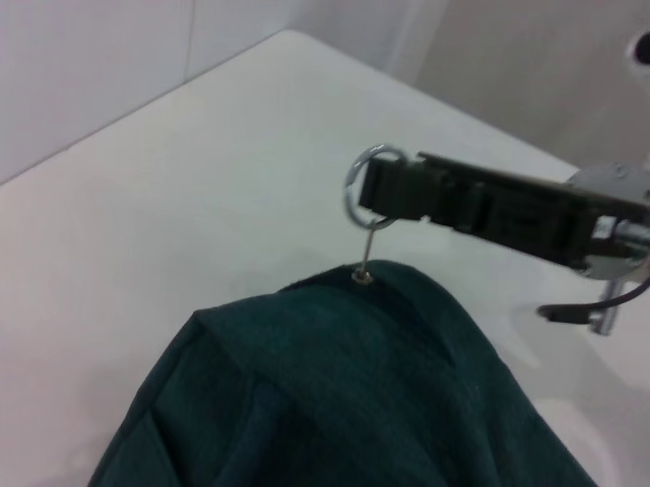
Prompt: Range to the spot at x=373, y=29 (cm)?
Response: About 106.9 cm.

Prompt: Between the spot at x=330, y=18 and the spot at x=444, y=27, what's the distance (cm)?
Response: roughly 62.3 cm

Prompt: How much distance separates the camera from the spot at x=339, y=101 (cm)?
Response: The spot at x=339, y=101 sits about 68.3 cm away.

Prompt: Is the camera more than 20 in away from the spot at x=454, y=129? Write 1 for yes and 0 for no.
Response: 1

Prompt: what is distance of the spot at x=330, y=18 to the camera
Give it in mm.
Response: About 870 mm.

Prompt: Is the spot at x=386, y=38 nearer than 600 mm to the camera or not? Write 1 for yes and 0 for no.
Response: 0

